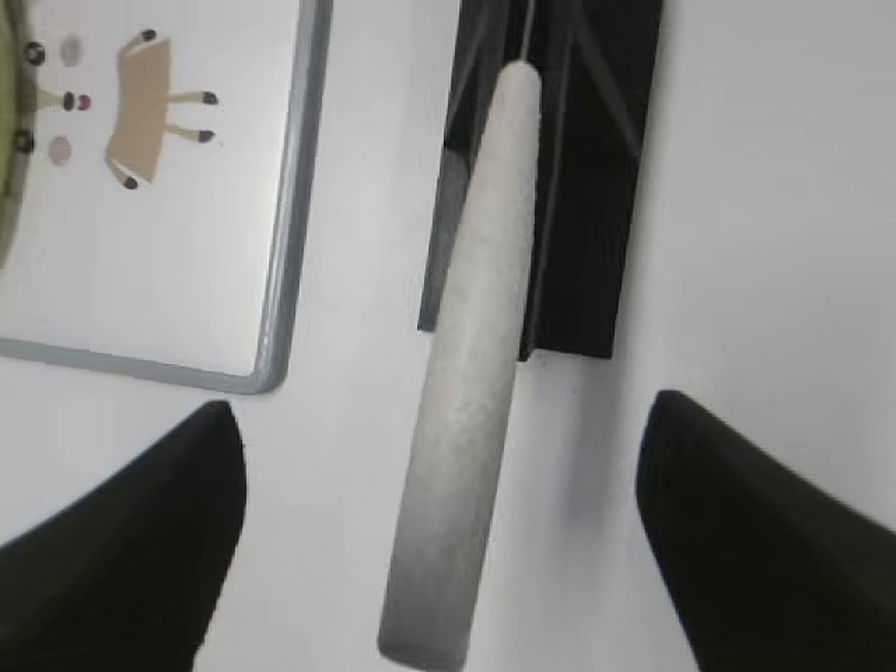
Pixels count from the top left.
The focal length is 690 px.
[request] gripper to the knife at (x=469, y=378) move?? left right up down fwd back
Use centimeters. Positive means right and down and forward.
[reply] +0.5, -0.6, +1.6
